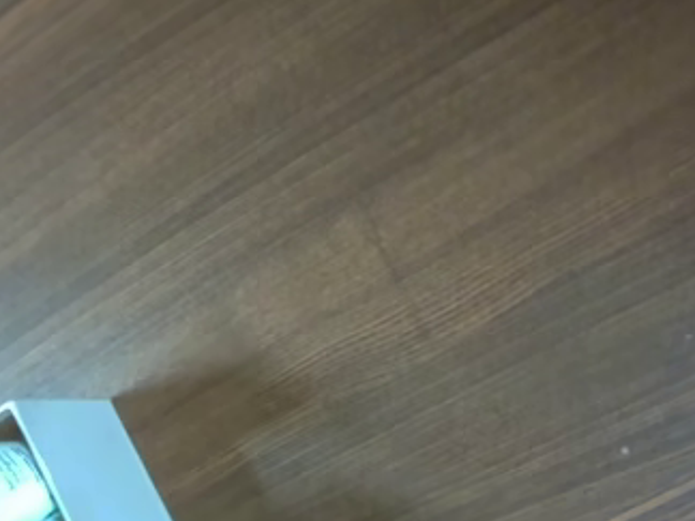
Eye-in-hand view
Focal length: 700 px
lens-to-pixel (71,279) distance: 0.461 meters.
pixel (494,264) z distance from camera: 0.413 meters.
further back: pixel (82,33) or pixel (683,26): Pixel (82,33).
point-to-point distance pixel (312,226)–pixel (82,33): 0.232 meters.
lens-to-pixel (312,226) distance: 0.437 meters.
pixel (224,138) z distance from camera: 0.460 meters.
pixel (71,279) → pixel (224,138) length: 0.143 meters.
